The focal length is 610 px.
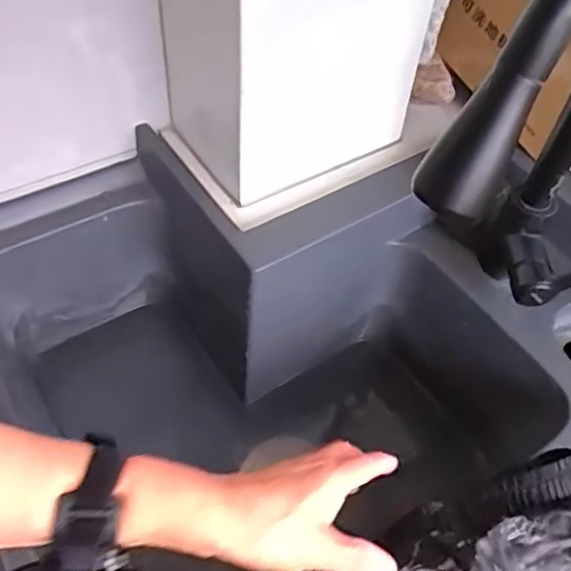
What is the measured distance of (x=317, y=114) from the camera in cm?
58.9

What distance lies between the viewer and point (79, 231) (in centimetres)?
63.7

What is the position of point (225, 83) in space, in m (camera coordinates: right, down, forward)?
(-0.058, -0.193, 0.576)

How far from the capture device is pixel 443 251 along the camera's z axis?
64.1 centimetres

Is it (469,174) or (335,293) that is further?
(335,293)

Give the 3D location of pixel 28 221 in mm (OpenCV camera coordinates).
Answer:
(-251, -64, 612)

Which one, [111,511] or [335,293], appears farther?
[335,293]

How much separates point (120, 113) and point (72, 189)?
3.60 inches

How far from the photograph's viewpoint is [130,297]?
28.57 inches

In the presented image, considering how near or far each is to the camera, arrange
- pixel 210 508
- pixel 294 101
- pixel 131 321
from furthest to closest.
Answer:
pixel 131 321 → pixel 294 101 → pixel 210 508

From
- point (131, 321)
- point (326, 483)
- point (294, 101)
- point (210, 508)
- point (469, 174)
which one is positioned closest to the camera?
point (469, 174)

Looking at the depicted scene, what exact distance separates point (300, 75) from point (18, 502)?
396 mm

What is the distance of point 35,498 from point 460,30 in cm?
60.2

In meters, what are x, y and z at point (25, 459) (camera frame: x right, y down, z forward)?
(-0.142, 0.095, 0.352)

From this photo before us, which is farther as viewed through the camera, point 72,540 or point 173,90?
point 173,90

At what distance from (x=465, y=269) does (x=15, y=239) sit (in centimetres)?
44.8

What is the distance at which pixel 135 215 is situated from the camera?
65.5cm

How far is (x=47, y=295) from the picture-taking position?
0.658m

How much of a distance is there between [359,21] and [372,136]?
0.138m

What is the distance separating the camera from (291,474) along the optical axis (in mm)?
406

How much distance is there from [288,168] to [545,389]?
32.2 cm

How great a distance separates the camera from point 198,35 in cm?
52.8

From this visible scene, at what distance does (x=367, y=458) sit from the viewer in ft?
1.468
